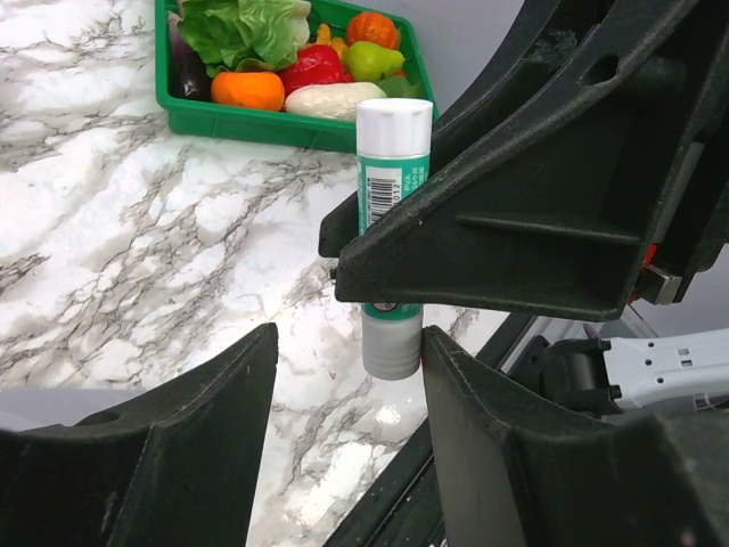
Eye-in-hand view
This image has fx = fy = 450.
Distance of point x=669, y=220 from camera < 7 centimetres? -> No.
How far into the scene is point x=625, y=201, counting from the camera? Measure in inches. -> 4.6 inches.
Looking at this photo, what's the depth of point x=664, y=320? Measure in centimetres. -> 70.7 centimetres.
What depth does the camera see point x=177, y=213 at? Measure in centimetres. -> 48.9 centimetres.
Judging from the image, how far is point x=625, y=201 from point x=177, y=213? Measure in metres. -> 0.467 metres.
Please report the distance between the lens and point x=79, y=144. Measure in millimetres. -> 477 millimetres.
